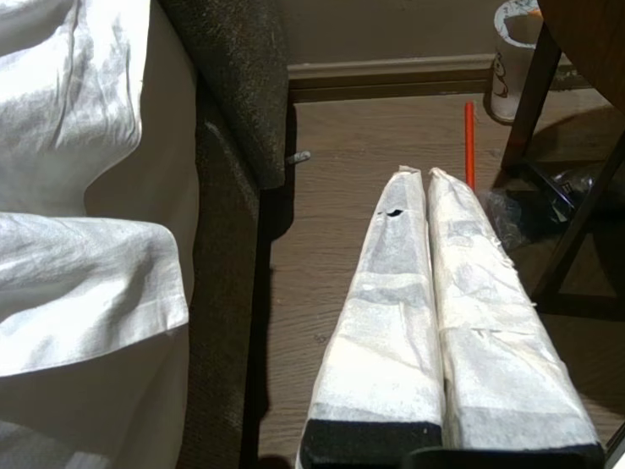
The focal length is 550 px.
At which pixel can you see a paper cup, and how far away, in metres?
[516, 55], 0.740 metres

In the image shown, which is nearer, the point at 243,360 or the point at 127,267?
the point at 127,267

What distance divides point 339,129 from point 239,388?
0.496 meters

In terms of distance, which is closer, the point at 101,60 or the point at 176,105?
the point at 101,60

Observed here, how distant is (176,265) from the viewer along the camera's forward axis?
273 millimetres

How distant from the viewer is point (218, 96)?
0.556 m

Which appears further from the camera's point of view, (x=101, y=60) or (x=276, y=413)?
(x=276, y=413)

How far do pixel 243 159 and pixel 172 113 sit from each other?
0.697ft

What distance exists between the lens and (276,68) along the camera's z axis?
73.4 cm

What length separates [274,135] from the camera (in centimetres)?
70.3

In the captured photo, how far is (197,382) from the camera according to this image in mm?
486

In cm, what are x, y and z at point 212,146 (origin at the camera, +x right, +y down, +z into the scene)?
(-9.8, -8.7, 55.3)

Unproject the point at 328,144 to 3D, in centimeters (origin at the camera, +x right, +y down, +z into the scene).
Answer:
(2.8, -15.2, 92.9)

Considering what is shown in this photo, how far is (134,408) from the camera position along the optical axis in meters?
0.353

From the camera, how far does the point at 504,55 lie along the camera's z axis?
757mm

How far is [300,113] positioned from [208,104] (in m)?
0.429

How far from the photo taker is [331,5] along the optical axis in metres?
0.791

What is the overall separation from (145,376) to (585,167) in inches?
28.93
